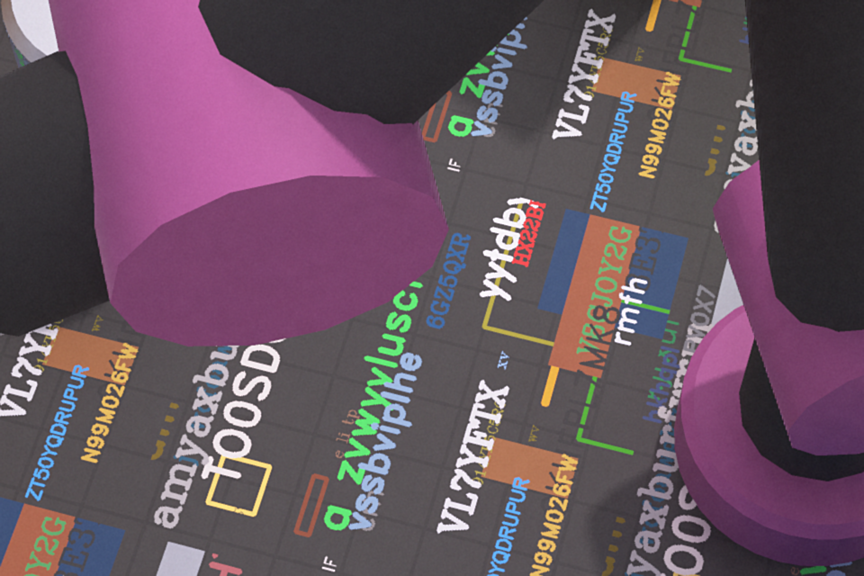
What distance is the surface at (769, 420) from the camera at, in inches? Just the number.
29.7

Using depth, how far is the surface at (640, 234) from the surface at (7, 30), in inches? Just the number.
9.7

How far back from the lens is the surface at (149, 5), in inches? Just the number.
18.4

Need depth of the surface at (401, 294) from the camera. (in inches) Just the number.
33.4

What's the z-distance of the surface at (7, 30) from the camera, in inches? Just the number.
30.5

